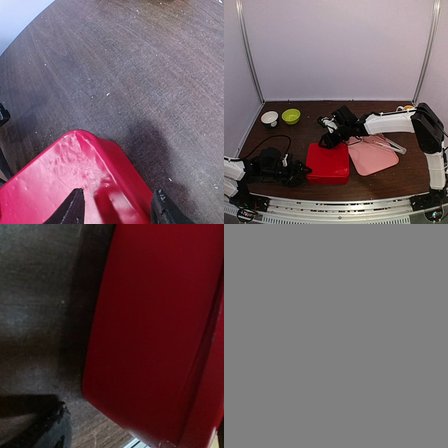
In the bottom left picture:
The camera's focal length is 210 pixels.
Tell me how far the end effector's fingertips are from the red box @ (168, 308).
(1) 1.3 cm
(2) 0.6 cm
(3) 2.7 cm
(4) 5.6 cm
4
